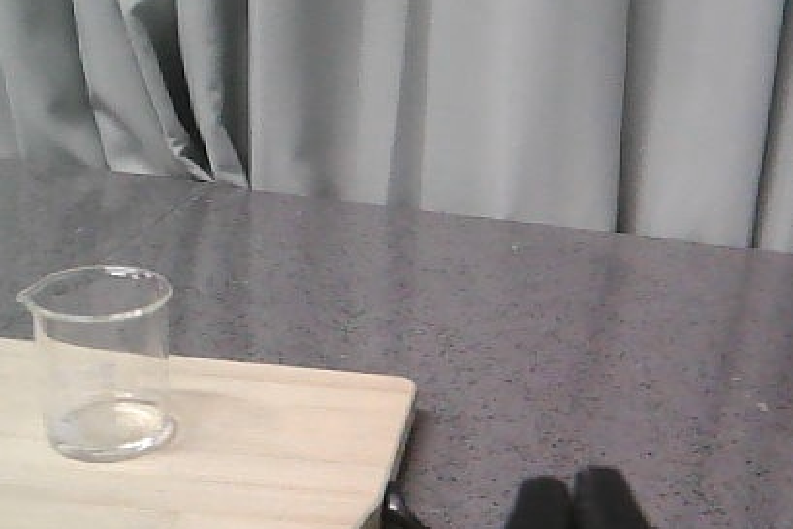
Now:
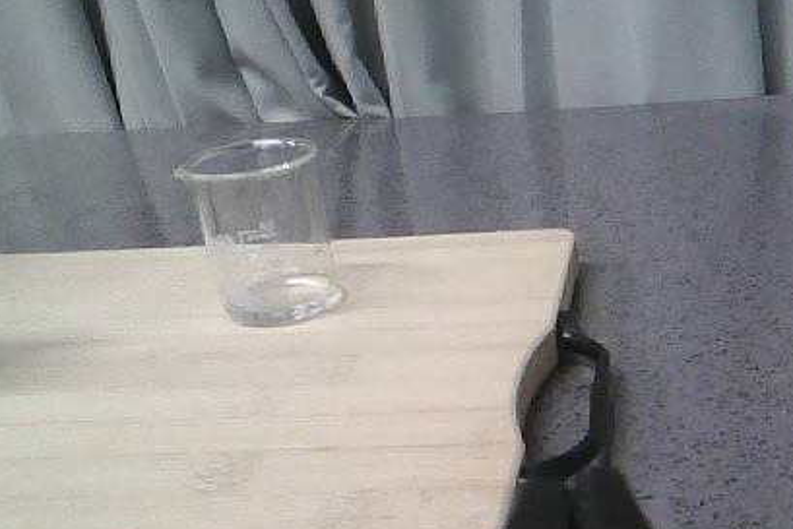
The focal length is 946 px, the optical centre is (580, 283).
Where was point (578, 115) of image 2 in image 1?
[438, 221]
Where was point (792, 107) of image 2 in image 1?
[637, 252]
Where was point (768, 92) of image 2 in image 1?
[619, 228]
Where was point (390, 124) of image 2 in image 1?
[246, 198]
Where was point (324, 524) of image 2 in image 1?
out of view
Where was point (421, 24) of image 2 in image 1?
[295, 105]
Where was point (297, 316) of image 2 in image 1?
[123, 452]
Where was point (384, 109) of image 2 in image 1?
[242, 179]
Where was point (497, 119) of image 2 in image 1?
[357, 211]
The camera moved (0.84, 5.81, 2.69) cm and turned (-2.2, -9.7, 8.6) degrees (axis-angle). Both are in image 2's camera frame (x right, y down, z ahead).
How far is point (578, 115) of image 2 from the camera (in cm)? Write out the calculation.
Same point in image 1: (438, 221)
Lens distortion: small
Corrected for the turn = (438, 221) rotated by (2.2, 9.7, -8.6) degrees = (588, 195)
Disparity in y = 195 - 115 = 80 px
Pixels from centre = 195 - 283 = -88 px
Depth = (focal length × move down - pixels from centre × move ahead) / disparity = (946 × 5.81 - (-88) × 2.69) / 80 = (5496.26 - (-236.72)) / 80 = 5732.98 / 80 = 71.7 cm
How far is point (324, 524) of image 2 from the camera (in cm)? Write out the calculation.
Same point in image 1: out of view, so can't triangulate
Estimated depth ≈ 24.4 cm
